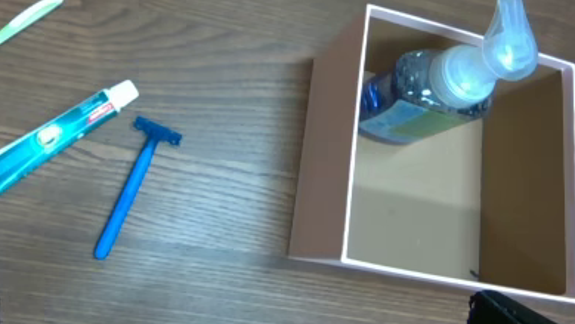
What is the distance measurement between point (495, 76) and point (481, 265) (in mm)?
215

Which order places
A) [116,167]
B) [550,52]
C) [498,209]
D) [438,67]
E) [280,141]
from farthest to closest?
[550,52] → [498,209] → [280,141] → [116,167] → [438,67]

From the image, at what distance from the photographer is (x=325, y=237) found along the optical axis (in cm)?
34.4

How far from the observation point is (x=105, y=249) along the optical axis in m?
0.352

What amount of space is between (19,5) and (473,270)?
18.16 inches

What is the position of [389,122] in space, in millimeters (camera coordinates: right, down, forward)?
(81, -33, 397)

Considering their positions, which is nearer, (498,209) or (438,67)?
(438,67)

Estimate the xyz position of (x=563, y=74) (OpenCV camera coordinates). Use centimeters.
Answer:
(22.2, -7.1, 40.9)

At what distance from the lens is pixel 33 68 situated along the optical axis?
0.365 m

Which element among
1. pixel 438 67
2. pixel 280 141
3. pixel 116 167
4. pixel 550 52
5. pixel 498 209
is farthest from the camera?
pixel 550 52

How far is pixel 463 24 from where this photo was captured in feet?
1.679

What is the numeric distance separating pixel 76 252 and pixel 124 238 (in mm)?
37

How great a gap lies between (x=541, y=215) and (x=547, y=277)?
49mm

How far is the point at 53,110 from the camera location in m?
0.365

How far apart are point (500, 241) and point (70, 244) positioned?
36.4cm

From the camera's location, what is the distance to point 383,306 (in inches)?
16.78

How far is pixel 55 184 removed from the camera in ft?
1.166

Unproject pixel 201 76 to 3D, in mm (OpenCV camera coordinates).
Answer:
(-75, -75, 410)

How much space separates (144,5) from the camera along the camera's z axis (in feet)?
1.328

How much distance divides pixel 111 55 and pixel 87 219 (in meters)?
0.137

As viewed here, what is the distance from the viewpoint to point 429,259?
449 mm

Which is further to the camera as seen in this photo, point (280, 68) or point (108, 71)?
point (280, 68)

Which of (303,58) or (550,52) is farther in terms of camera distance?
(550,52)
